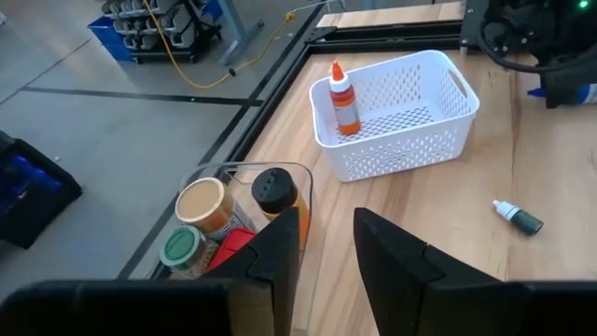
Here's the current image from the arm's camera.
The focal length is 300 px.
camera-relative depth of the basket at (417, 101) versus the black lid: closer or farther?
Answer: farther
Taking the basket at (417, 101) as reference, does the black lid lie to the right or left of it in the picture?
Answer: left
To bring the orange-capped bottle over to the black lid, does the robot need to move it down or up in the image?
Answer: down
